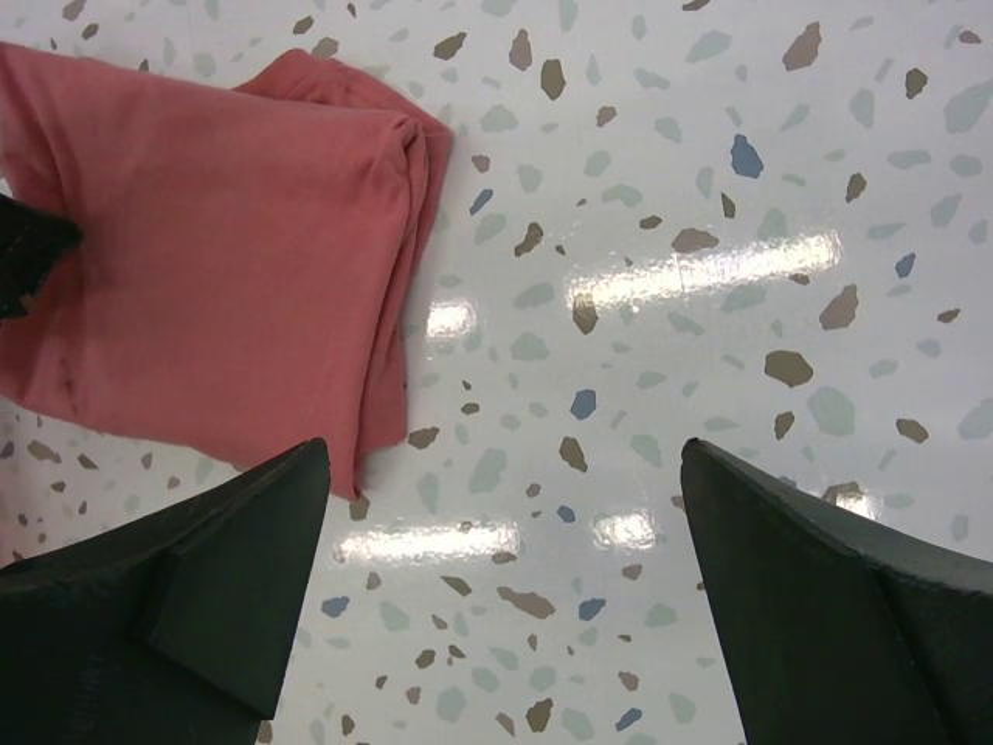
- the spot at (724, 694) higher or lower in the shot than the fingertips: lower
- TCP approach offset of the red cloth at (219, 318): 16.3 cm
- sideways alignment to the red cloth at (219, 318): 16.1 cm left
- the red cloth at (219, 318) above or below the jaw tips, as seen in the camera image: above
